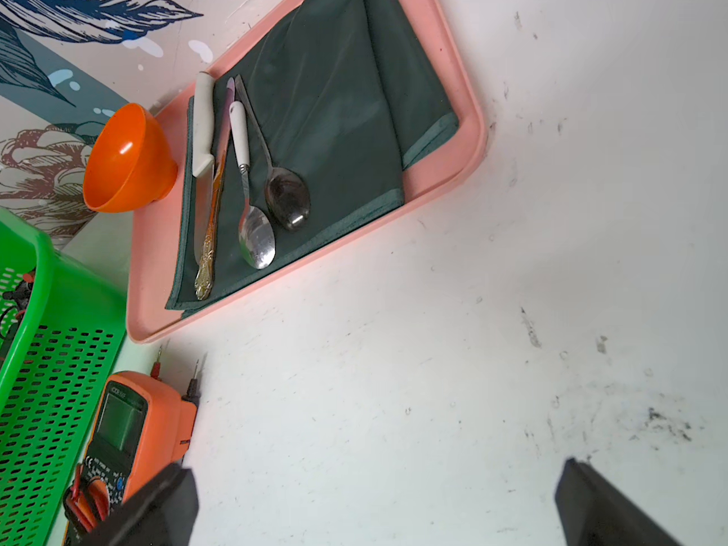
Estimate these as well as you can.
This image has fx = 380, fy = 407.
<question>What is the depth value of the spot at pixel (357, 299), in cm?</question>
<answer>~26.6 centimetres</answer>
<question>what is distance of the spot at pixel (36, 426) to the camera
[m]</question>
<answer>~0.353 metres</answer>
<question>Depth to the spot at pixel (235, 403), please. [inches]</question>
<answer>~12.0 inches</answer>
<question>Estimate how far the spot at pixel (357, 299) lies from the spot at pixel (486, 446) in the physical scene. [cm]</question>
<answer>~11.7 centimetres</answer>
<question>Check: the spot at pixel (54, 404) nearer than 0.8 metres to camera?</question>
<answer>yes</answer>
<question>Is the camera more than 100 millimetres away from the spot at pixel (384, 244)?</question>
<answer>yes</answer>
